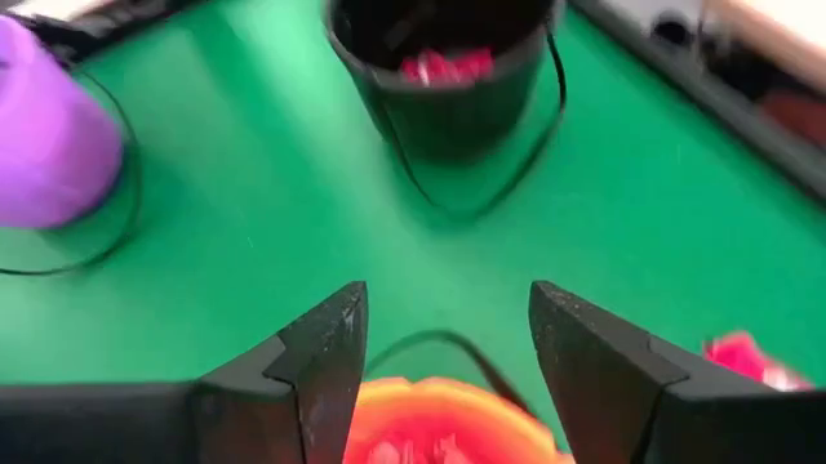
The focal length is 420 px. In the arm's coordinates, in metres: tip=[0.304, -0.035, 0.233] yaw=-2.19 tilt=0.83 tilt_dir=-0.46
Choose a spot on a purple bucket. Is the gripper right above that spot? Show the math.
Purple bucket: pixel (61, 146)
Going straight down, the gripper lands at: (478, 390)
Offset right in the picture: about -0.351 m
Offset up in the picture: about 0.196 m
Picture right, in the arm's axes = (cos(yaw), sin(yaw)) = (cos(-2.19), sin(-2.19)) = (-0.580, -0.814)
Picture up, in the arm's axes = (-sin(yaw), cos(yaw)) = (0.814, -0.580)
Move = offset right * picture right + offset up * picture up = -0.351 * (-0.580, -0.814) + 0.196 * (0.814, -0.580) = (0.363, 0.172) m
Target = tip + move = (0.304, -0.035) + (0.363, 0.172) = (0.667, 0.137) m
Length of the move = sqrt(0.363^2 + 0.172^2) = 0.402 m
Lined up (within 0.02 m)? 0.402 >= 0.02, so no
